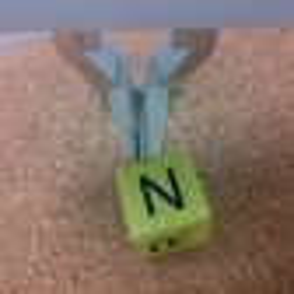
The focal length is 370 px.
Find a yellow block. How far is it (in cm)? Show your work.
Pixel: (166, 211)
Endpoints: (129, 213), (200, 195)
Apparent span = √((200 - 129)² + (213 - 195)²) = 73 px
Physical span ≈ 3.1 cm
Distance = focal length × physical span / apparent span = 370 × 3.1 / 73 = 15.7 cm
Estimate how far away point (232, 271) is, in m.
0.17
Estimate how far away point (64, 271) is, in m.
0.18
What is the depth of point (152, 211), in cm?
15.4
